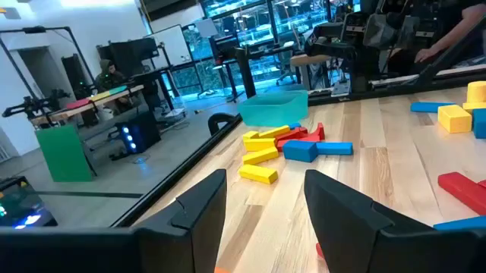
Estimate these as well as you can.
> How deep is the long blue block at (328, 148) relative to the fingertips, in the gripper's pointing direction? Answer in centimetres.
About 33.7 centimetres
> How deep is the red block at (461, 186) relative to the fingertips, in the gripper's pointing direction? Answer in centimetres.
About 16.0 centimetres
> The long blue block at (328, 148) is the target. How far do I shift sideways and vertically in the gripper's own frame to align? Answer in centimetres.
14.7 centimetres right, 12.1 centimetres down
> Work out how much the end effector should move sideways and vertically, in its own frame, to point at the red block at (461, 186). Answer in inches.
9.8 inches right, 3.9 inches down
